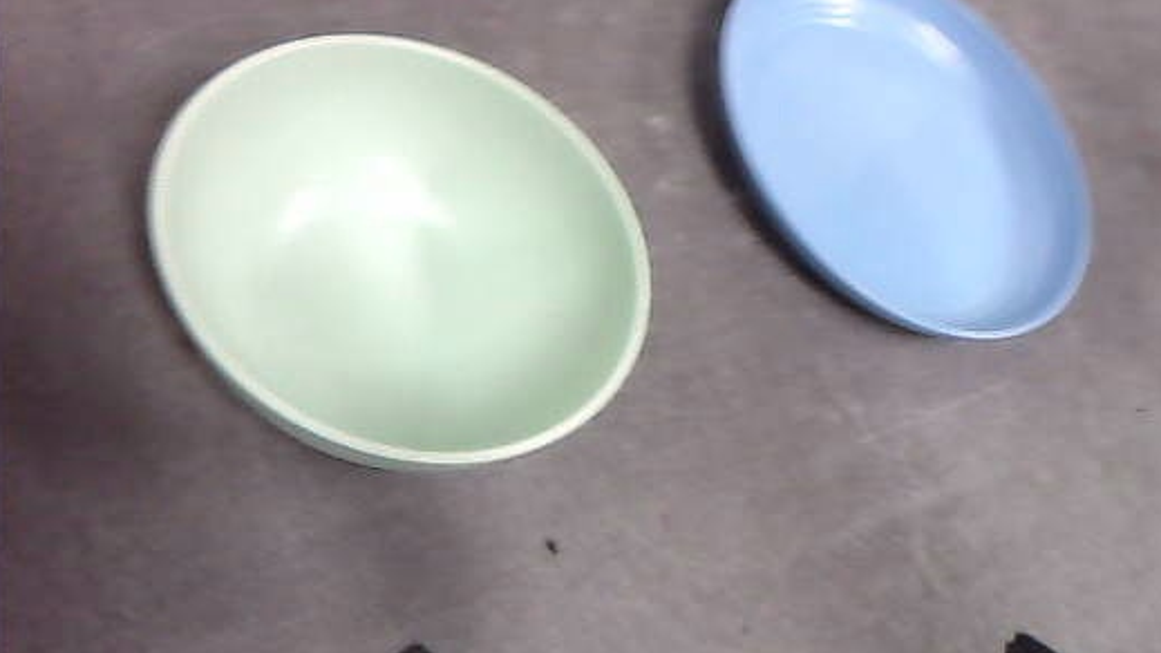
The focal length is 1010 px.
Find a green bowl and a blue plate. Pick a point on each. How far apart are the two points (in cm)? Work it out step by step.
Green bowl: pixel (397, 247), depth ≈ 33.4 cm
Blue plate: pixel (902, 144), depth ≈ 48.0 cm
Difference across the image ≈ 20.6 cm
Depth difference = 48.0 - 33.4 = 14.6 cm
Total distance = sqrt(difference across the image^2 + depth difference^2) = sqrt(20.6^2 + 14.6^2) = 25.2 cm
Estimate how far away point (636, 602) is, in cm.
33.9
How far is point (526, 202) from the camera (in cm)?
34.0
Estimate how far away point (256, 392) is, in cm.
25.0
